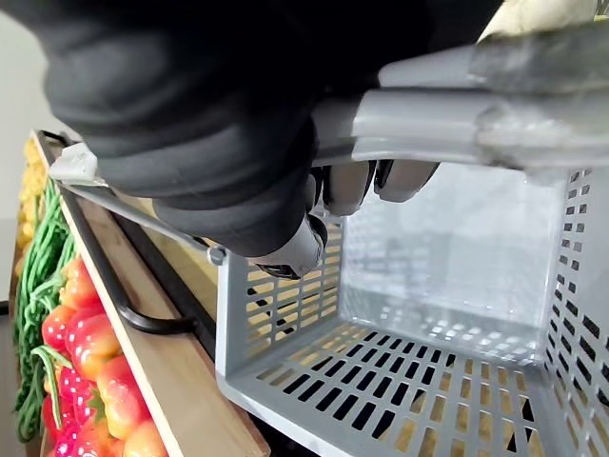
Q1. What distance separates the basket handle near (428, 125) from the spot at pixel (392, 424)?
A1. about 23.6 cm

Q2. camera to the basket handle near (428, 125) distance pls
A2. about 6.0 cm

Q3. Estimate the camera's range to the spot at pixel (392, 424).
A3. about 22.1 cm

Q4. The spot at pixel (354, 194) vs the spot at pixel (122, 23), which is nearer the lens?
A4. the spot at pixel (122, 23)

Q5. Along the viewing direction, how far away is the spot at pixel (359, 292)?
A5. about 39.1 cm

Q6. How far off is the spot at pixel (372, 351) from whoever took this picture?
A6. about 32.4 cm

